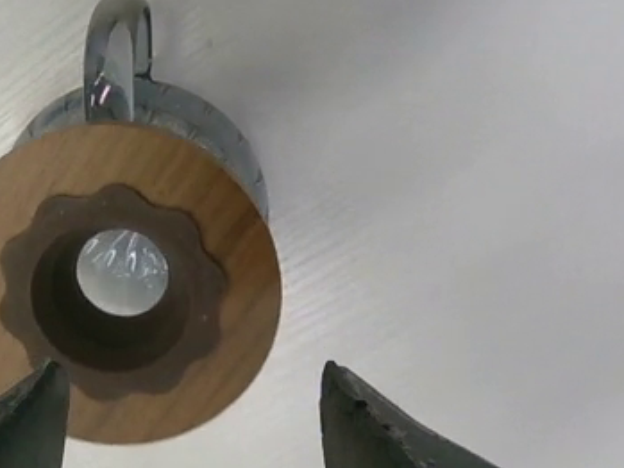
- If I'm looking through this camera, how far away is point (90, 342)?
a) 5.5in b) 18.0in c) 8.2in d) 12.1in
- c) 8.2in
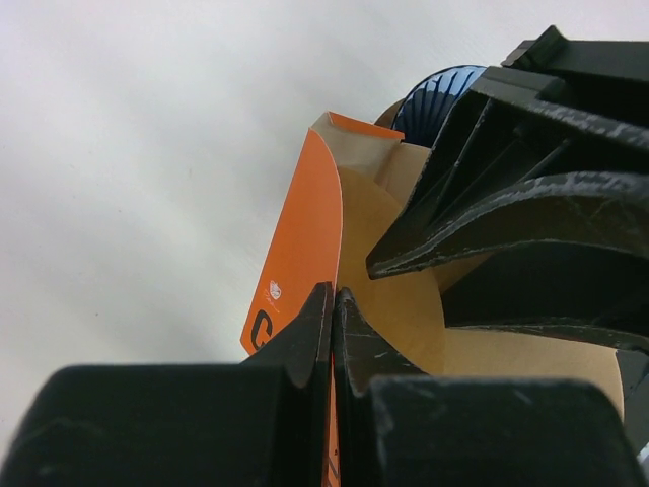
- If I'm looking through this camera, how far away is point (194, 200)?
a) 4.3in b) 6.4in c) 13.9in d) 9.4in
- c) 13.9in
